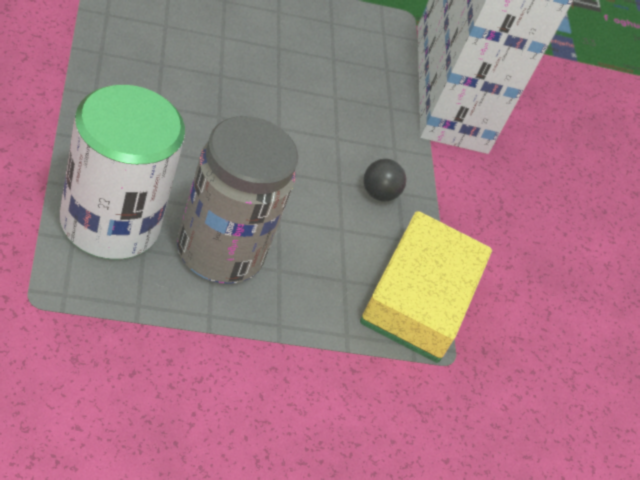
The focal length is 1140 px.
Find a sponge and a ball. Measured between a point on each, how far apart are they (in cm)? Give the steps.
Sponge: at (427, 287), depth ≈ 84.6 cm
Ball: at (384, 180), depth ≈ 91.5 cm
Difference across the image ≈ 8.7 cm
Depth difference = 91.5 − 84.6 = 6.9 cm
Straight-line distance = √(difference across the image² + depth difference²) = √(8.7² + 6.9²) = 11.1 cm
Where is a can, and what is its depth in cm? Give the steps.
Pixel: (120, 170)
Edges: (103, 257), (137, 86)
Apparent size = √((137 − 103)² + (257 − 86)²) = 174 px
Physical size ≈ 12.5 cm
Distance = focal length × physical size ÷ apparent size = 1140 × 12.5 ÷ 174 = 81.9 cm
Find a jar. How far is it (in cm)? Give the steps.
Pixel: (237, 199)
Edges: (210, 279), (263, 119)
Apparent size = √((263 − 210)² + (279 − 119)²) = 169 px
Physical size ≈ 12.4 cm
Distance = focal length × physical size ÷ apparent size = 1140 × 12.4 ÷ 169 = 83.6 cm
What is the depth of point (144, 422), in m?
0.751
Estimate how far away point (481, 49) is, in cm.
92.7
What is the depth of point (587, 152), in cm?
105.7
